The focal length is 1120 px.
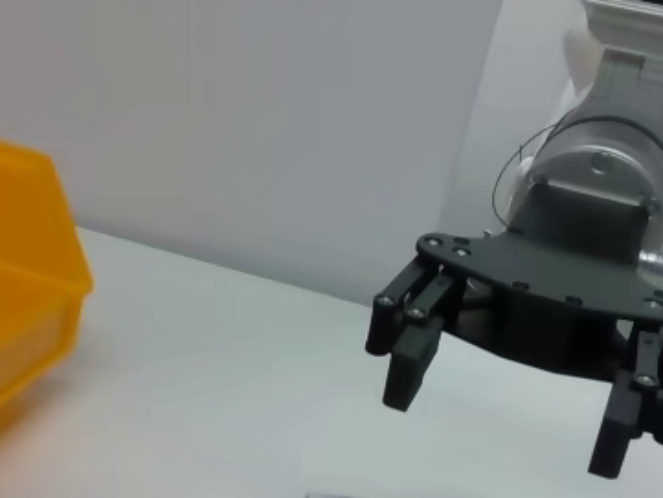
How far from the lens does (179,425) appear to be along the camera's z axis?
576 mm

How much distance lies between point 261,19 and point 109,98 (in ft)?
0.434

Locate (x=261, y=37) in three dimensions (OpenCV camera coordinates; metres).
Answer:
(-0.051, -0.155, 0.828)

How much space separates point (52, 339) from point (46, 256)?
1.84 inches

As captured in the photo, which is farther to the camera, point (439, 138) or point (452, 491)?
point (439, 138)

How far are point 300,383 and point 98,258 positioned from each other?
216 millimetres

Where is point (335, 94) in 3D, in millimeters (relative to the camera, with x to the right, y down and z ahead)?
(2, -114, 832)

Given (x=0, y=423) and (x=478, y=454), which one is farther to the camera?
(x=478, y=454)

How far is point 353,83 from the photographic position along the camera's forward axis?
0.828 metres

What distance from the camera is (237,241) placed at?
86.6 centimetres

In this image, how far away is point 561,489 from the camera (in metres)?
0.612

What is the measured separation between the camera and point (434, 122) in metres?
0.828

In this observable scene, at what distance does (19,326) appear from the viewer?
495 millimetres

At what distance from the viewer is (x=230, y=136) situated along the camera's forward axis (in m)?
0.848

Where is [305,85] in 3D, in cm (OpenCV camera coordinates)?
(-1.9, -12.1, 83.2)

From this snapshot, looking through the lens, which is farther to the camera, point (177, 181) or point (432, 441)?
point (177, 181)

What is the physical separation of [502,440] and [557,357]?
11.19 inches

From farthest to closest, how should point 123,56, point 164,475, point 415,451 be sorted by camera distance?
point 123,56
point 415,451
point 164,475

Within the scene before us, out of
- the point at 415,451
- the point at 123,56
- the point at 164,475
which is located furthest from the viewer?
the point at 123,56

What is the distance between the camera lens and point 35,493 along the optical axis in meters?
0.478

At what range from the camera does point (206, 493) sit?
1.687 feet

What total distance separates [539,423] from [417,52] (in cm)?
28.5

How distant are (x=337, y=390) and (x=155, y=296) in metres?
0.159
